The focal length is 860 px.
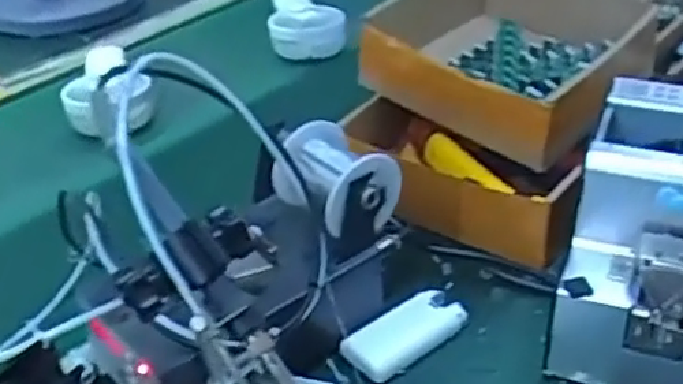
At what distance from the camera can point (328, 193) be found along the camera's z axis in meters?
0.582

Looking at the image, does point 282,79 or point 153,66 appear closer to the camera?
point 153,66

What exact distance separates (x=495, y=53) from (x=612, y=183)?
291 millimetres

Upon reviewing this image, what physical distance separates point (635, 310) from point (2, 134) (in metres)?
0.669

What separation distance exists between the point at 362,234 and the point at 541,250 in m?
0.201

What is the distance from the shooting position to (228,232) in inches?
17.92

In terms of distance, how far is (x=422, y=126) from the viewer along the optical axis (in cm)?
80.4

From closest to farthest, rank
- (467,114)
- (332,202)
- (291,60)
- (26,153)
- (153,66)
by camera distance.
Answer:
(153,66), (332,202), (467,114), (26,153), (291,60)

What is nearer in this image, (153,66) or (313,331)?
(153,66)

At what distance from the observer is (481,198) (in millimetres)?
700

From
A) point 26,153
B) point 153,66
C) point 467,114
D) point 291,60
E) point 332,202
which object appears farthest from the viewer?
point 291,60

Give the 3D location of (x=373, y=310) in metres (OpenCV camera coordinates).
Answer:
(0.024, 0.087, 0.624)

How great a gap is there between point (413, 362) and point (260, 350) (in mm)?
192

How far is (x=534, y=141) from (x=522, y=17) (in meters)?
0.238

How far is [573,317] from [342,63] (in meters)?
0.573

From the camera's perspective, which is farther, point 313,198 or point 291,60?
point 291,60

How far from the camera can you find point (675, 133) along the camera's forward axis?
0.606m

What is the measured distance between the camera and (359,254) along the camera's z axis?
1.958 ft

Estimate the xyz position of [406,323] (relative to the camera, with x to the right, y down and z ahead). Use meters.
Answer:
(0.047, 0.096, 0.624)

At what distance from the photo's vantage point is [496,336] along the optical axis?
2.071 ft

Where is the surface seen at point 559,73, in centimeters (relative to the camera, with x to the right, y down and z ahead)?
(20.0, -10.9, 79.3)

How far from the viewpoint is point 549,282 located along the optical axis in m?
0.657

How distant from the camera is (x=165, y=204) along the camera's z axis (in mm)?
445
